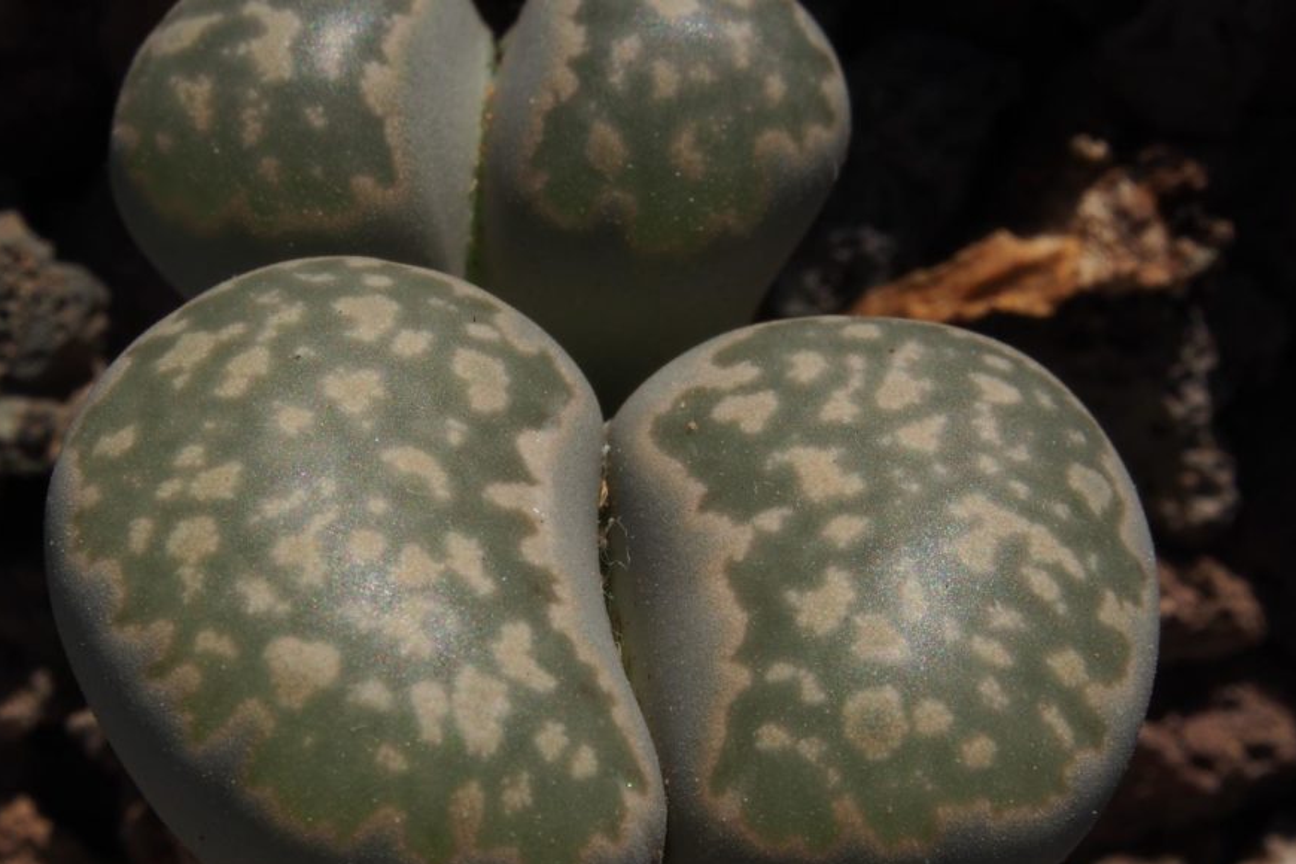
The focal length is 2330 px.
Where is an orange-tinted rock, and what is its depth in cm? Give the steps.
Location: (1065, 255)
Opposite edges: (855, 313), (1222, 225)
Size in pixels = sqrt((1222 - 855)**2 + (313 - 225)**2) = 377 px
Actual size ~ 1.2 cm
Distance from the camera = focal length * actual size / size in pixels = 2330 * 1.2 / 377 = 7.4 cm
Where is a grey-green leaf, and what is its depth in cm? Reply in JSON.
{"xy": [870, 635], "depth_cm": 5.4}
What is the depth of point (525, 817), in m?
0.053
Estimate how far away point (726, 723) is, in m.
0.055
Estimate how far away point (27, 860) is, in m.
0.077
